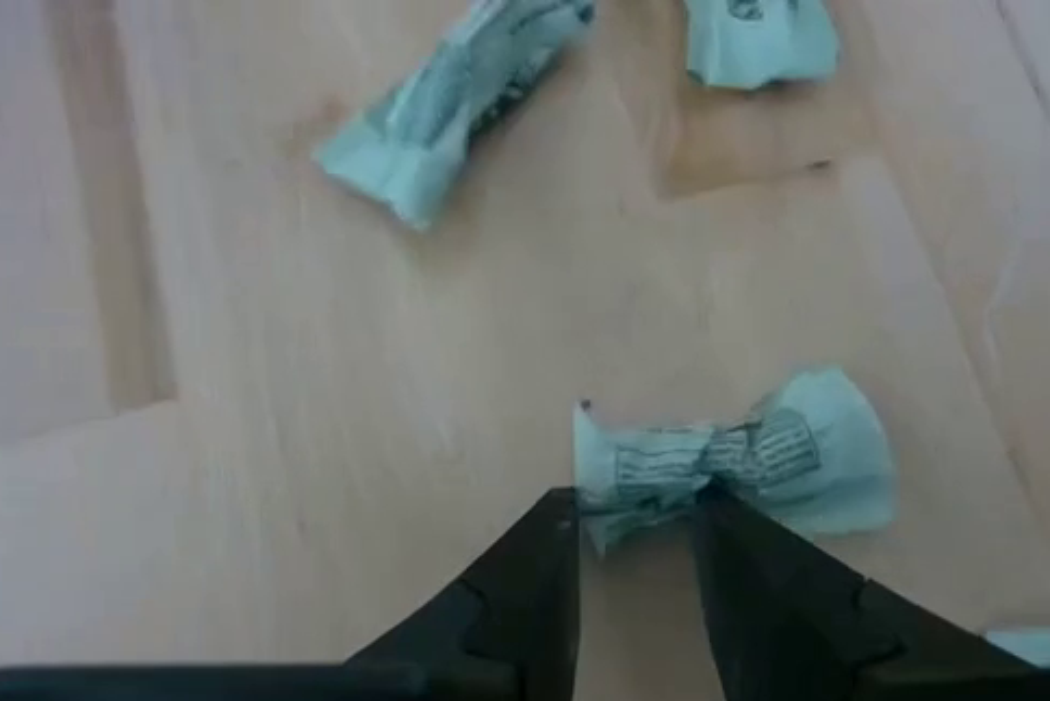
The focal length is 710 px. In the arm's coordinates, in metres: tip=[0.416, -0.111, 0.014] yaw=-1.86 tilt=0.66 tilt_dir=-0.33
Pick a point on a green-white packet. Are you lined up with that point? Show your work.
Green-white packet: at (393, 153)
Spot straight below the gripper: (641, 519)
Offset right in the image ≈ -0.041 m
Offset up in the image ≈ 0.059 m
Image right, in the arm's axes = (cos(yaw), sin(yaw)) = (cos(-1.86), sin(-1.86)) = (-0.285, -0.958)
Image up, in the arm's axes = (-sin(yaw), cos(yaw)) = (0.958, -0.285)
Move = offset right × image right + offset up × image up = -0.041 × (-0.285, -0.958) + 0.059 × (0.958, -0.285) = (0.068, 0.022) m
New position = tip + move = (0.416, -0.111) + (0.068, 0.022) = (0.484, -0.089) m
Length of the move = √(0.068² + 0.022²) = 0.071 m
Lined up (within 0.02 m)? 0.071 ≥ 0.02, so no
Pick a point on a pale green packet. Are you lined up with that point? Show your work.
Pale green packet: at (799, 459)
Spot straight below the gripper: (641, 519)
Offset right in the image ≈ 0.023 m
Offset up in the image ≈ 0.008 m
Image right, in the arm's axes = (cos(yaw), sin(yaw)) = (cos(-1.86), sin(-1.86)) = (-0.285, -0.958)
Image up, in the arm's axes = (-sin(yaw), cos(yaw)) = (0.958, -0.285)
Move = offset right × image right + offset up × image up = 0.023 × (-0.285, -0.958) + 0.008 × (0.958, -0.285) = (0.001, -0.024) m
New position = tip + move = (0.416, -0.111) + (0.001, -0.024) = (0.417, -0.135) m
Length of the move = √(0.001² + (-0.024)²) = 0.024 m
Lined up (within 0.02 m)? 0.024 ≥ 0.02, so no
